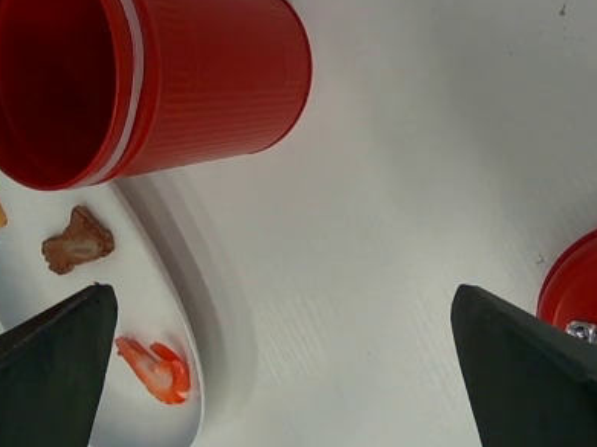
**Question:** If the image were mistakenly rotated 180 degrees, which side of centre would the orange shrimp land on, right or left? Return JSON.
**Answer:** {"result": "right"}

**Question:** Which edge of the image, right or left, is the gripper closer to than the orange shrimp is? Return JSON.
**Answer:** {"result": "right"}

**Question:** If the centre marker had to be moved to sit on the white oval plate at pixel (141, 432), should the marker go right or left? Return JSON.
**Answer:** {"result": "left"}

